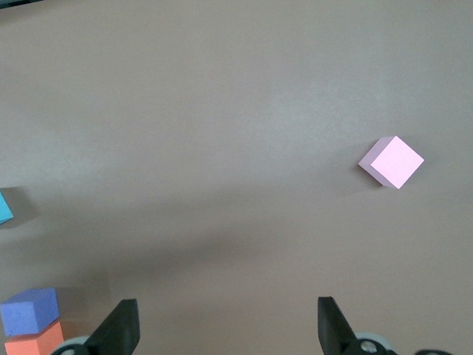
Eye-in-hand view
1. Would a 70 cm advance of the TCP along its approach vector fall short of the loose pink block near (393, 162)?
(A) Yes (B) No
(B)
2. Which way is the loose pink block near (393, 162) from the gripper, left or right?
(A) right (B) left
(A)
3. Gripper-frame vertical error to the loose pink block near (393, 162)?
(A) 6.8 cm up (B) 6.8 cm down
(A)
